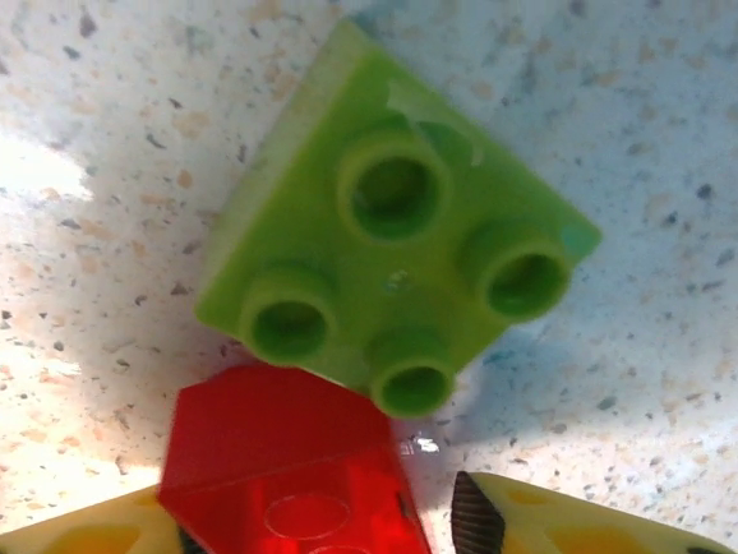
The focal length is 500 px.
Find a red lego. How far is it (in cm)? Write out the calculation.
Pixel: (305, 490)
Endpoints: (160, 488), (409, 488)
Size in pixels = 409 - 160 = 249 px
Real size: about 3.4 cm
Depth = focal length * real size / size in pixels = 500 * 3.4 / 249 = 6.8 cm
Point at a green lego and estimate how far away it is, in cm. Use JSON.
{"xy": [393, 273], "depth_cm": 5.0}
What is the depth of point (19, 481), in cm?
9.7
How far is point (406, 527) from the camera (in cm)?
7.6
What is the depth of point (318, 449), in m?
0.064
